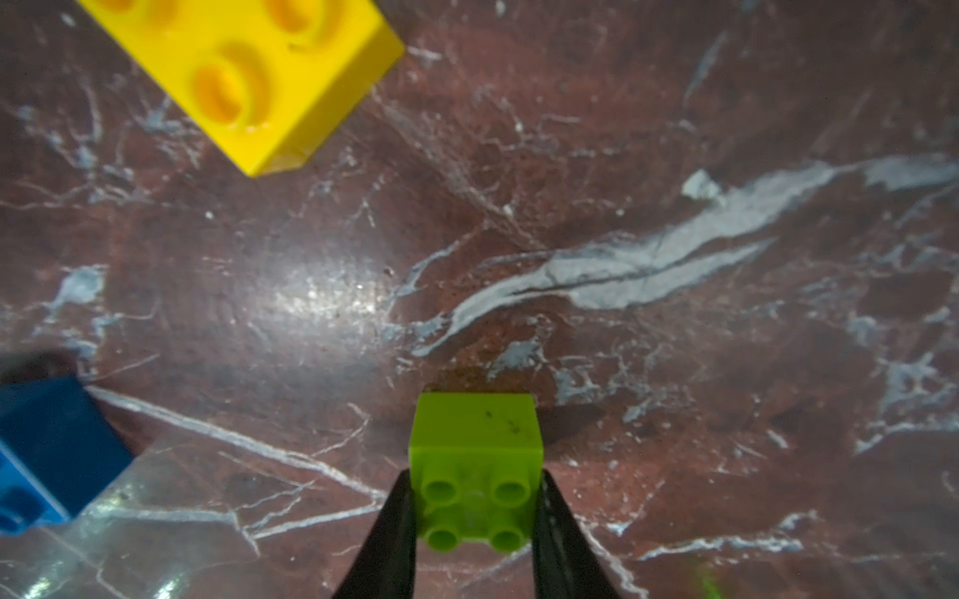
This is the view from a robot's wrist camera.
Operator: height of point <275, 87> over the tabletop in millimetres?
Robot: 18
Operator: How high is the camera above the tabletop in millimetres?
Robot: 77
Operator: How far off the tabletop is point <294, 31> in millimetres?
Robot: 19
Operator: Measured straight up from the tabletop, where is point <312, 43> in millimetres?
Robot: 19
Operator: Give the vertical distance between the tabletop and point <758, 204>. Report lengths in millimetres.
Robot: 0
